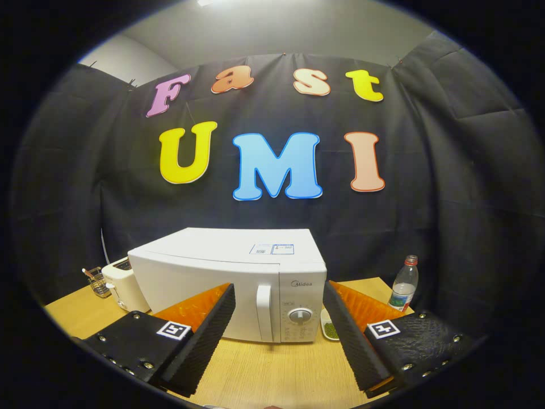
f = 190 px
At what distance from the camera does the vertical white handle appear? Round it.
approximately 24 centimeters
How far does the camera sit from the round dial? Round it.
approximately 25 centimeters
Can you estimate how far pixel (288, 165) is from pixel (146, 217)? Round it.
approximately 72 centimeters
